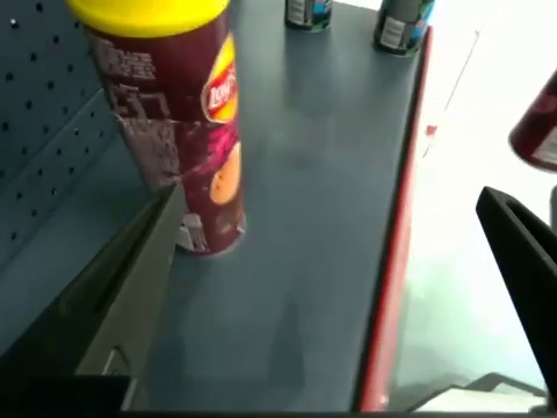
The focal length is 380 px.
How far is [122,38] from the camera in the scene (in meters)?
0.17

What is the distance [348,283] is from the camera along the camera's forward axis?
30.2cm

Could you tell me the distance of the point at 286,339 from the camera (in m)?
0.28

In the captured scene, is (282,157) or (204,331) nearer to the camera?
(204,331)

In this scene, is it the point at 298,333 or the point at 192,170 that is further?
the point at 298,333

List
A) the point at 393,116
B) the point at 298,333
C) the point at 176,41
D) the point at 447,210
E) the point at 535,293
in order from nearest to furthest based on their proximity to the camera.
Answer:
1. the point at 535,293
2. the point at 176,41
3. the point at 298,333
4. the point at 393,116
5. the point at 447,210

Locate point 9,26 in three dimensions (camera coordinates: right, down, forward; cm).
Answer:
(-18.9, -12.9, 28.3)

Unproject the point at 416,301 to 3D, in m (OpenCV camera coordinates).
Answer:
(0.483, 0.324, 1.296)

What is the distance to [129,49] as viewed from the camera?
171mm

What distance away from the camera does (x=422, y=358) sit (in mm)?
1199

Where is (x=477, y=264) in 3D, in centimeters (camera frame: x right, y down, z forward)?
(75.8, 21.1, 139.3)

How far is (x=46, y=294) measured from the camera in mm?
305

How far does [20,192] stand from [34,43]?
11.5 cm

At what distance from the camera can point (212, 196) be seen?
264mm

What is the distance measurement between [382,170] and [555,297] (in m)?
0.30

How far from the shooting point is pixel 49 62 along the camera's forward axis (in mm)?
319

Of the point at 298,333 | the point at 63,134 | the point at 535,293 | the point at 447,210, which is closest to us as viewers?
the point at 535,293

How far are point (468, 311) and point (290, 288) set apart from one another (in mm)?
1225

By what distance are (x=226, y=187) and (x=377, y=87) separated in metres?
0.27

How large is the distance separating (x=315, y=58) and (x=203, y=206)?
0.31 meters

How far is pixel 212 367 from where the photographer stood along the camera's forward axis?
0.884 feet

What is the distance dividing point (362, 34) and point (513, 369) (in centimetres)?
117.9
